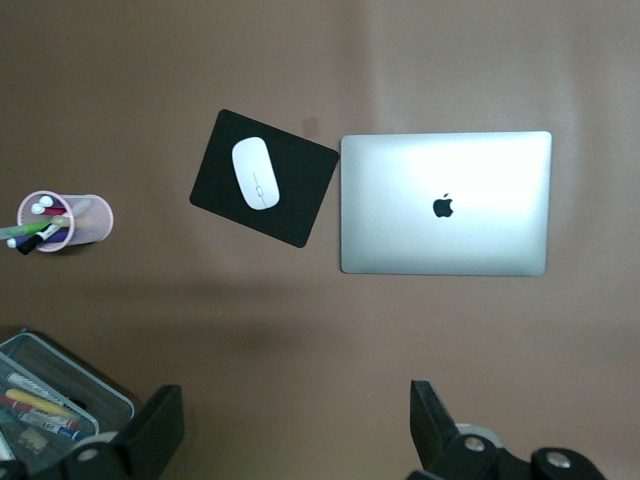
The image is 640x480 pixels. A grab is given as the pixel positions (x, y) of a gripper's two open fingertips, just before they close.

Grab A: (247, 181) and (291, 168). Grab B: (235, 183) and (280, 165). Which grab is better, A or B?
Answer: B

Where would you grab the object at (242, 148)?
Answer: [[235, 181], [280, 167]]

